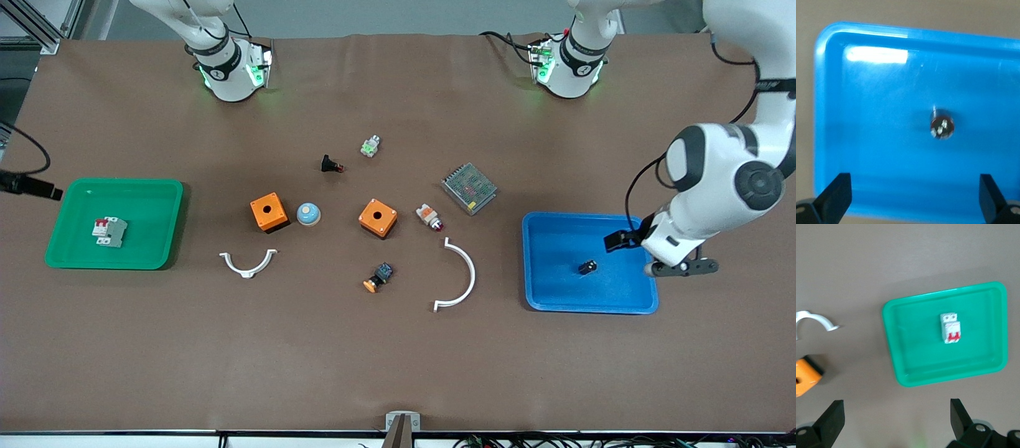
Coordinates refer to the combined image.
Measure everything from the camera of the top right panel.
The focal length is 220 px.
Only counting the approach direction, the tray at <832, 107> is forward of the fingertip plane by 14 cm.
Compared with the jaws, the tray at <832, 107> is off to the left.
